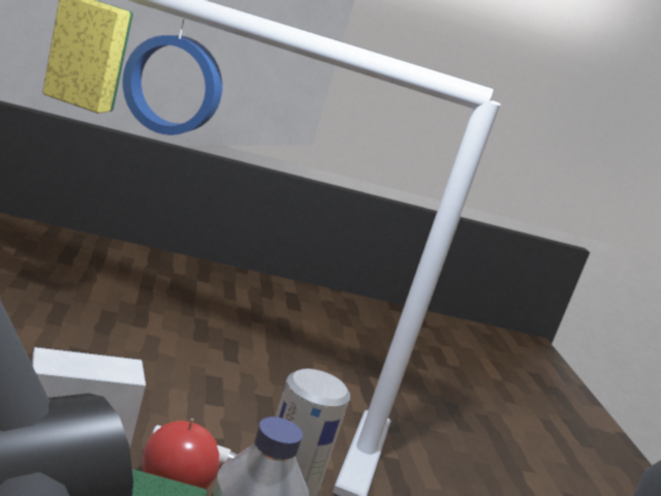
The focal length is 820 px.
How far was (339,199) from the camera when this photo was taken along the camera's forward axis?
1213 millimetres

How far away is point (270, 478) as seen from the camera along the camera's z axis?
537 mm

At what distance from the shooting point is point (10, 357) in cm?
37.9

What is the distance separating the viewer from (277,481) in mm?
538

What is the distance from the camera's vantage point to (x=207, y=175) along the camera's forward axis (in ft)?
3.85

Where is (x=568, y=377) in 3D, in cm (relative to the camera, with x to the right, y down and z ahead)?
(34.5, 18.8, 120.3)

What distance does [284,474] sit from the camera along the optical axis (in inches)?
21.29

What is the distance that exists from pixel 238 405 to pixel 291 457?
320mm

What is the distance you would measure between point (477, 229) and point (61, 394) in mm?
767

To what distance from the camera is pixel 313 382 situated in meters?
0.66

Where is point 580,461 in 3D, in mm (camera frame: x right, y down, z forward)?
(291, 248, 967)

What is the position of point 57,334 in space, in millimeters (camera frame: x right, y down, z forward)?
(-298, 94, 881)

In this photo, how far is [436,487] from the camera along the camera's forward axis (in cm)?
82.1

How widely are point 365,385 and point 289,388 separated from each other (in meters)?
0.35

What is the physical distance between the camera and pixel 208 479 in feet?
2.19

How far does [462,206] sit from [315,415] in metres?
0.24

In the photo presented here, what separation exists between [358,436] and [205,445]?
222mm
